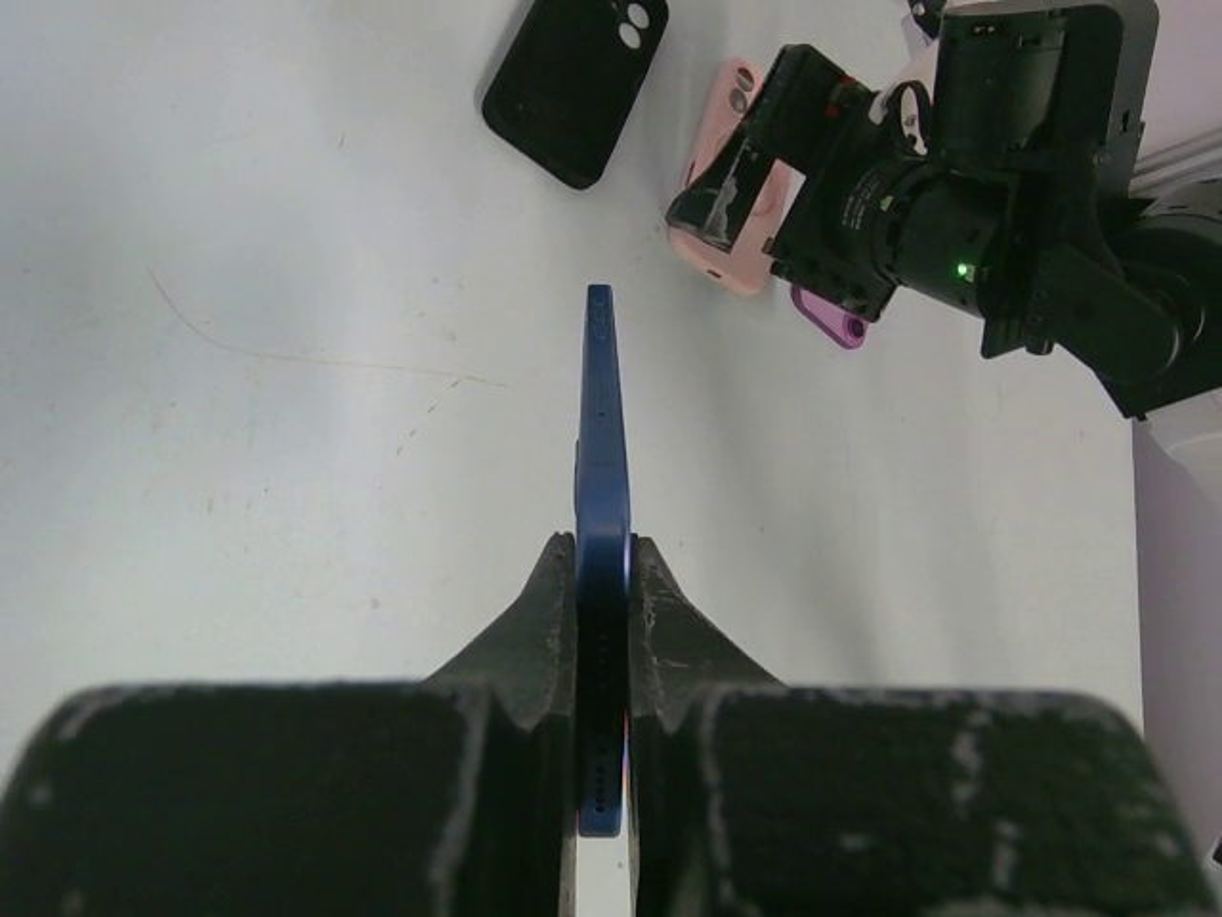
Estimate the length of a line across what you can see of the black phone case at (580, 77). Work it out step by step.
Physical size ≈ 7.7 cm
Endpoints: (512, 47), (633, 100)
Size in pixels = √((633 − 512)² + (100 − 47)²) = 132 px
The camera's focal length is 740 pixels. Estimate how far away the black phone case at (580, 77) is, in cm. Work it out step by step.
Distance = focal length × physical size / size in pixels = 740 × 7.7 / 132 = 43.2 cm
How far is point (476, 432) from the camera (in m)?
0.377
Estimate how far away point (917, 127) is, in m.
0.360
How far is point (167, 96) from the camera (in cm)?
31.5
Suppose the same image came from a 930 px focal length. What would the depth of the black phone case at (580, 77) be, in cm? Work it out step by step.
Distance = focal length × physical size / size in pixels = 930 × 7.7 / 132 = 54.2 cm
